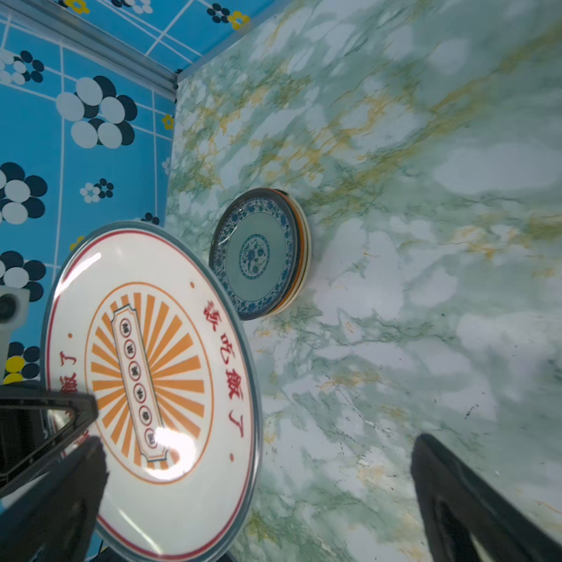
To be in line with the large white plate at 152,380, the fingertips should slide 0.056 m to the left.
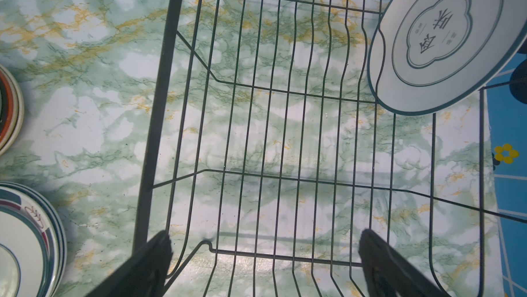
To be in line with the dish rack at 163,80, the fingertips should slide 0.074 m to the left.
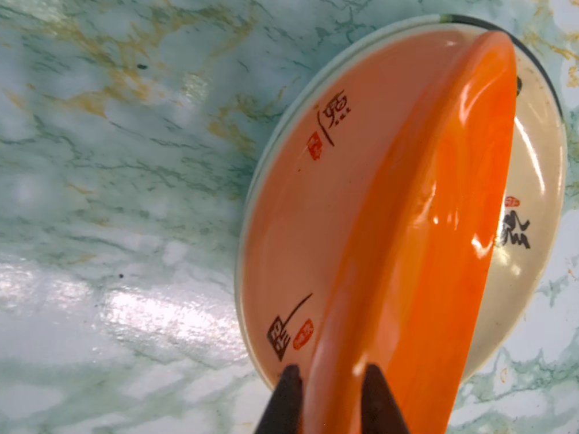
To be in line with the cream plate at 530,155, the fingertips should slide 0.091 m to the right.
